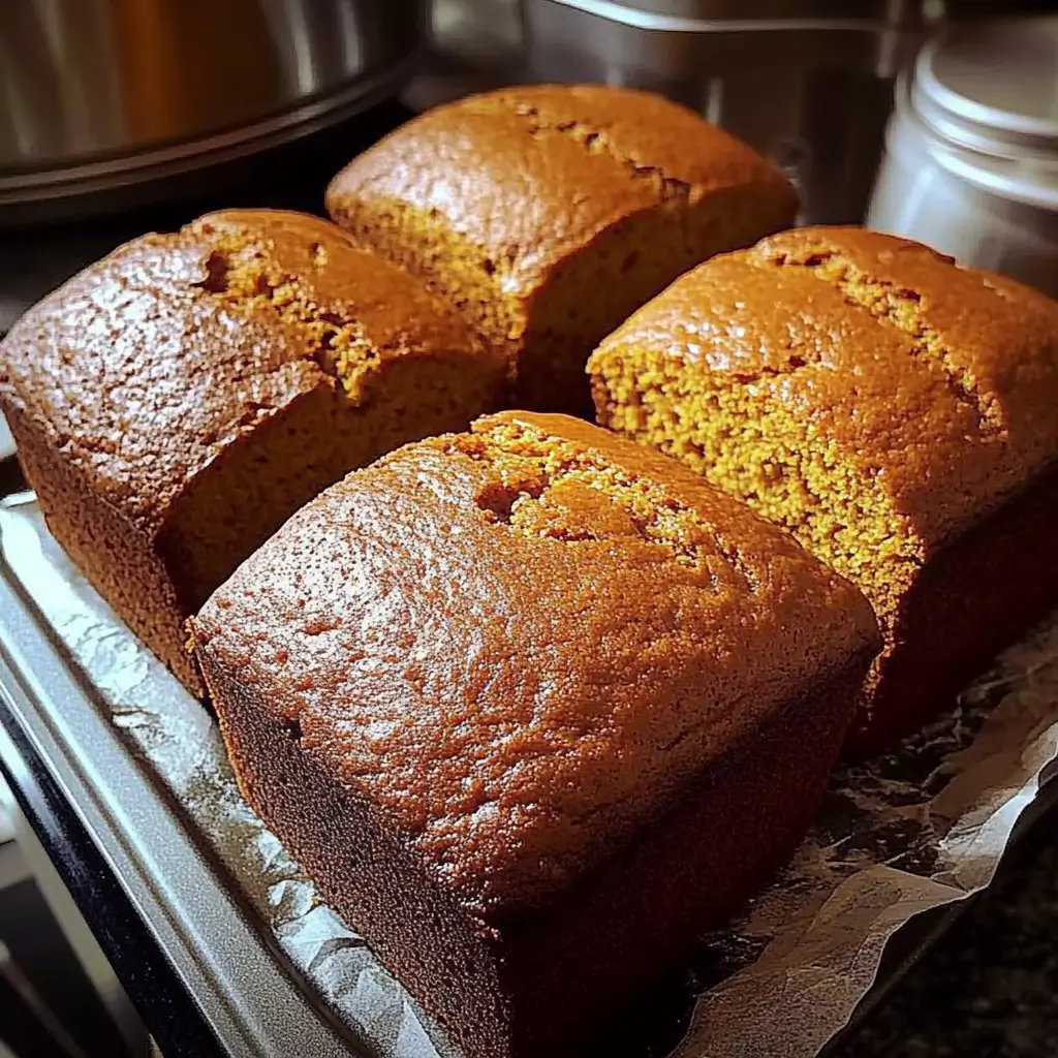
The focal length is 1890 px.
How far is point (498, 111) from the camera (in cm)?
55.2
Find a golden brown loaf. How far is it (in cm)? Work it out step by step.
Location: (556, 215)
Opposite edges: (343, 224), (794, 203)
Span in the image = sqrt((794 - 343)^2 + (224 - 203)^2) = 451 px
True span: about 12.5 cm
Depth = focal length * true span / span in the image = 1890 * 12.5 / 451 = 52.4 cm
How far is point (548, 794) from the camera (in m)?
0.374
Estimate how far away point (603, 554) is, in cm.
40.5
